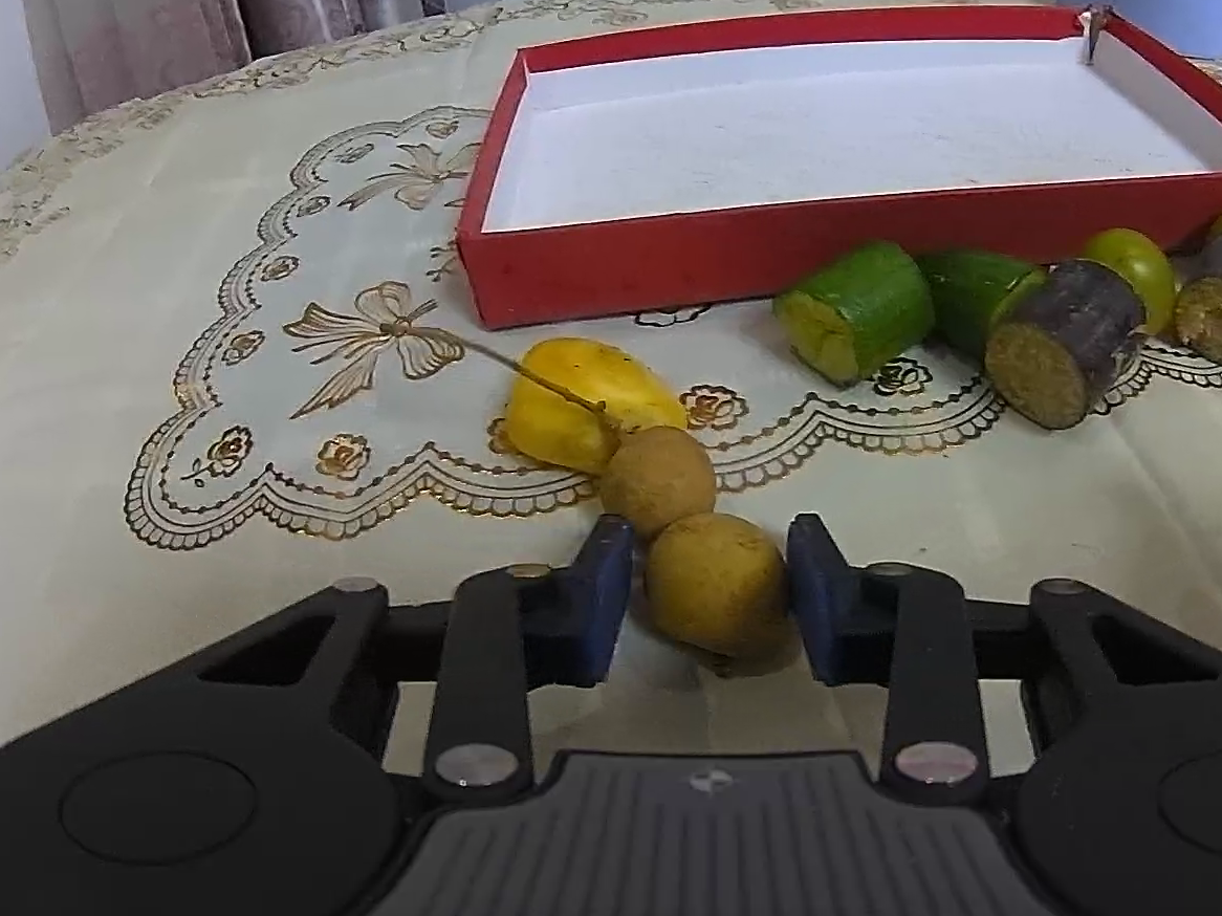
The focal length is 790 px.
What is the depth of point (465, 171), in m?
0.338
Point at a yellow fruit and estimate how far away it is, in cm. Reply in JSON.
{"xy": [548, 427], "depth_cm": 18.6}
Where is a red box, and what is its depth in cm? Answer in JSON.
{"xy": [601, 157], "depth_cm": 32.9}
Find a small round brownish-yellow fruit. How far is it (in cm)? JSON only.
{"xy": [659, 479], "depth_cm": 16.9}
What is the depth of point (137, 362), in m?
0.248
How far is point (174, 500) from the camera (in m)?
0.196
